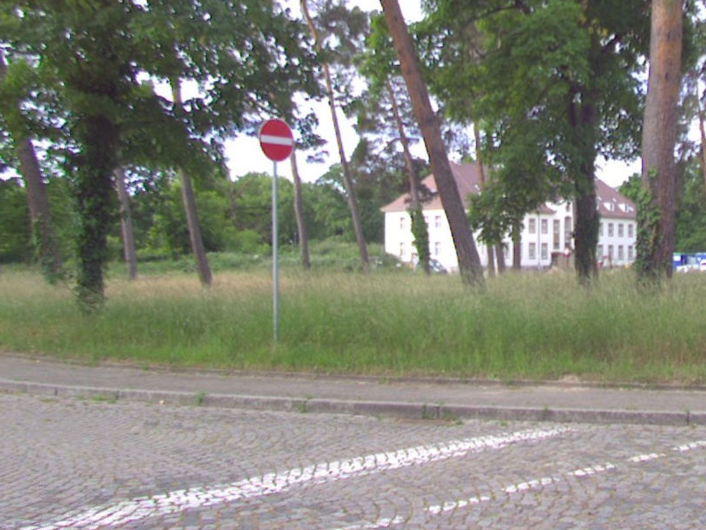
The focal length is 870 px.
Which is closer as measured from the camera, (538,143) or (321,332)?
(321,332)

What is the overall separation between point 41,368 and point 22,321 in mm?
4175

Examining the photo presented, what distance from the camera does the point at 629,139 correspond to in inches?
936

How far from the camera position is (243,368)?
11.9m

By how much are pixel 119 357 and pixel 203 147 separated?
6.07 m

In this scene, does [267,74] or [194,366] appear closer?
[194,366]

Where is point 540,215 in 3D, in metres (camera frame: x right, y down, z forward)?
(4.82, -1.24, 22.03)

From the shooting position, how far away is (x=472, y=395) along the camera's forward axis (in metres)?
9.72

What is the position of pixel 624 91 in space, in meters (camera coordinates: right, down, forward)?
(6.51, -4.06, 20.24)

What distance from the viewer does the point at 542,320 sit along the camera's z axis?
11.0 meters

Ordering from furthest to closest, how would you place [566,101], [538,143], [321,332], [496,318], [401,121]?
[401,121] > [538,143] > [566,101] > [321,332] > [496,318]

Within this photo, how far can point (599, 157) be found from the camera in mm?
20974

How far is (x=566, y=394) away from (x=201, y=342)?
550cm

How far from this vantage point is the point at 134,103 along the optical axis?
16.5 meters

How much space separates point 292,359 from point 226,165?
7.51 metres

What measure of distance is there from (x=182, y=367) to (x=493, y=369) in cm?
430

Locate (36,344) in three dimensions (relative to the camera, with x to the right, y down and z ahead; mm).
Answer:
(-4844, 1207, 14939)

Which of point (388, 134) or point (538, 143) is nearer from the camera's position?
point (538, 143)

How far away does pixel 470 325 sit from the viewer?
1124 cm

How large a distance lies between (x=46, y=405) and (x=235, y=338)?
9.56ft

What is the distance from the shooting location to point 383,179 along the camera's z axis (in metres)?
67.0

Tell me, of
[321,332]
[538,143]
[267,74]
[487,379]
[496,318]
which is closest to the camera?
[487,379]

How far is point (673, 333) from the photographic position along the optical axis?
10.3 m
